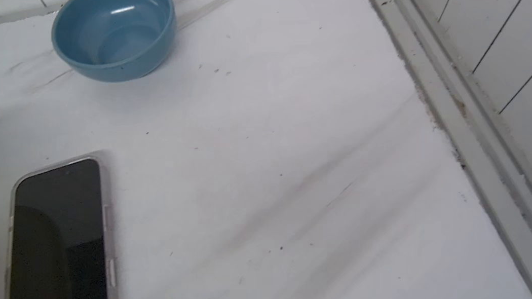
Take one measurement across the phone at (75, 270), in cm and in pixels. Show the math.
Real span: about 8.0 cm
Endpoints: (7, 267), (114, 272)
Apparent span = sqrt((114 - 7)^2 + (272 - 267)^2) = 107 px
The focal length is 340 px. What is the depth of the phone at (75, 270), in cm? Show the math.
Depth = focal length * real span / apparent span = 340 * 8.0 / 107 = 25.4 cm
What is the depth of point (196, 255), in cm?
26.2
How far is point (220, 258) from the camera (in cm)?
26.0
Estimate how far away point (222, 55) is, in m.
0.364
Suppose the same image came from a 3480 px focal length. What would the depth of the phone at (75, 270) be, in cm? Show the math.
Depth = focal length * real span / apparent span = 3480 * 8.0 / 107 = 260.2 cm
